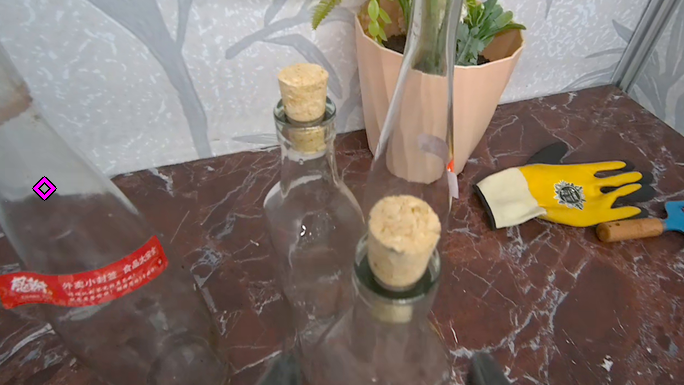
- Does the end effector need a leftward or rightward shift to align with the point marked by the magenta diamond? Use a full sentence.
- To grasp the point marked by the magenta diamond, the jaws have to slide left.
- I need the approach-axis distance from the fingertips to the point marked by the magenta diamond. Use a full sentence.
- The axial distance from the jaws to the point marked by the magenta diamond is 0.076 m.
